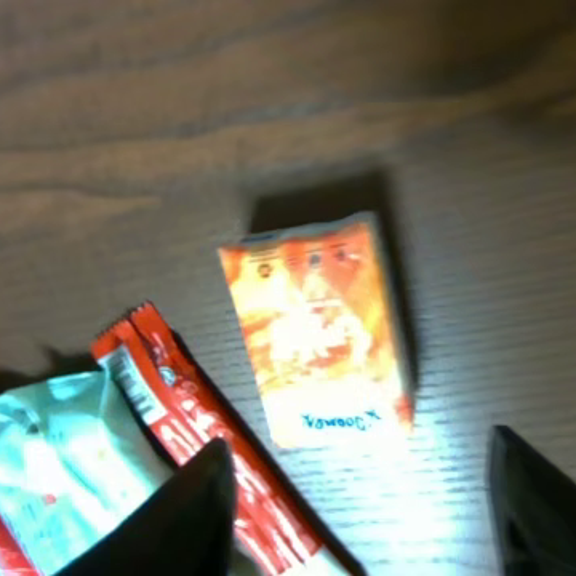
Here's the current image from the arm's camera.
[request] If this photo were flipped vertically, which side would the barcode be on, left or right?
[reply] left
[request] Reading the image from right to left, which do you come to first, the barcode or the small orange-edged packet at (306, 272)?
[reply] the small orange-edged packet
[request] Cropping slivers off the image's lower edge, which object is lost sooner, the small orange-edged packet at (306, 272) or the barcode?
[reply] the barcode
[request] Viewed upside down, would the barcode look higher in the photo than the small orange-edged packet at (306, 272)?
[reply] yes
